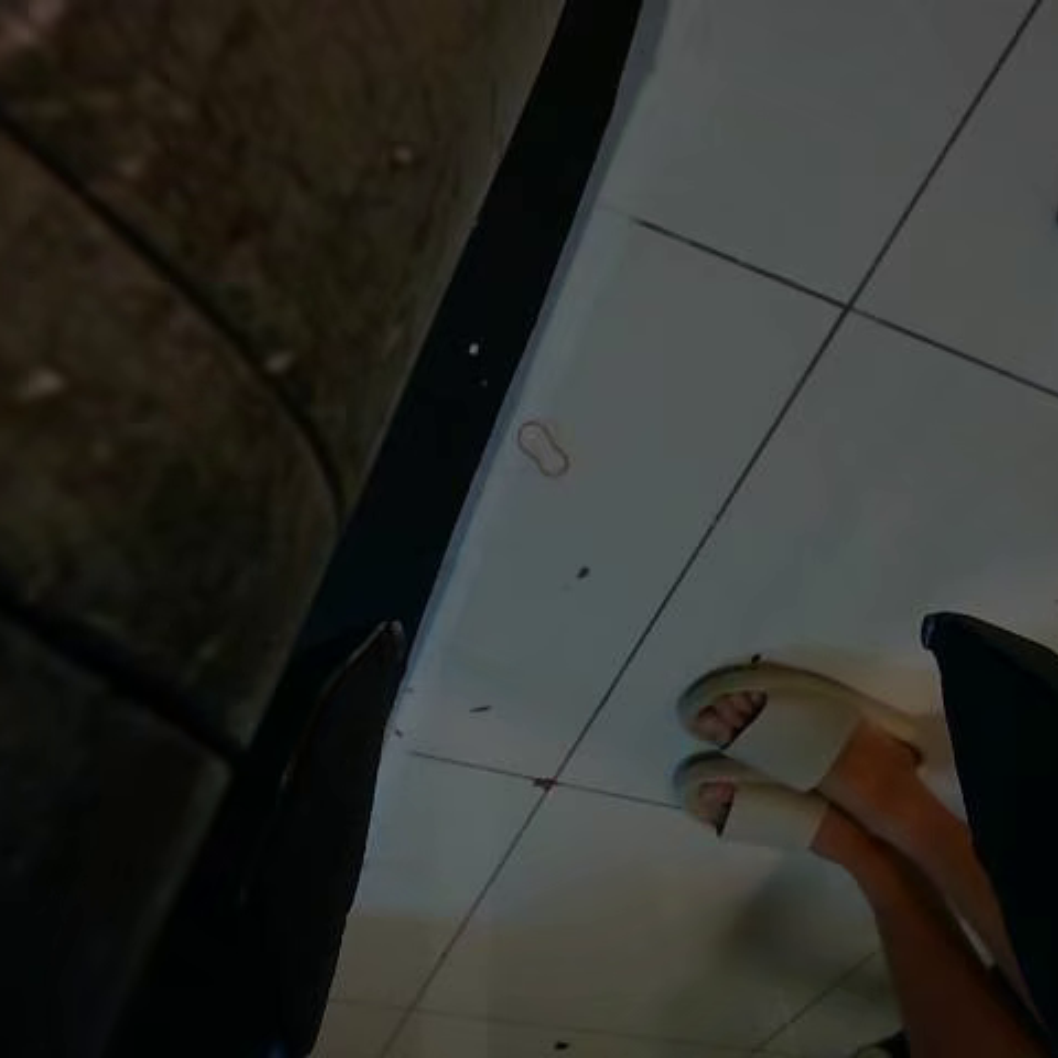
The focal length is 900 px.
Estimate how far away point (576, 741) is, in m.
0.816
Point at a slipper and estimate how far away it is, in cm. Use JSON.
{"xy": [776, 816], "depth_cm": 85.0}
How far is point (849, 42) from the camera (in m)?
0.502
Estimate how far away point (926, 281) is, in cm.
57.8
